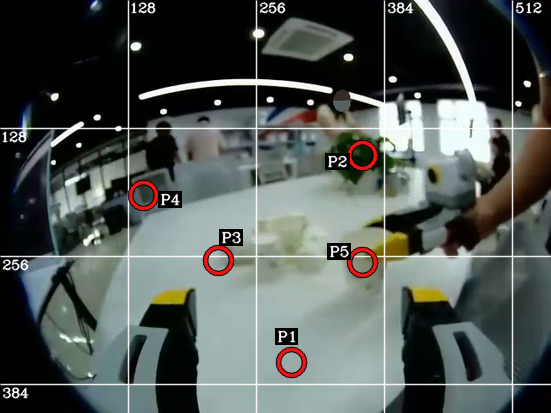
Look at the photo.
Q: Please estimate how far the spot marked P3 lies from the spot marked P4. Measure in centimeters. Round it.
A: 165cm
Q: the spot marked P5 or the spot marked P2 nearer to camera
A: the spot marked P5
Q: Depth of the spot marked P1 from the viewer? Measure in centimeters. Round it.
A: 17cm
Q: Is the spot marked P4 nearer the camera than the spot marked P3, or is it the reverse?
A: the spot marked P3
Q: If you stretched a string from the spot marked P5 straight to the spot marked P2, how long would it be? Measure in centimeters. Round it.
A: 65cm
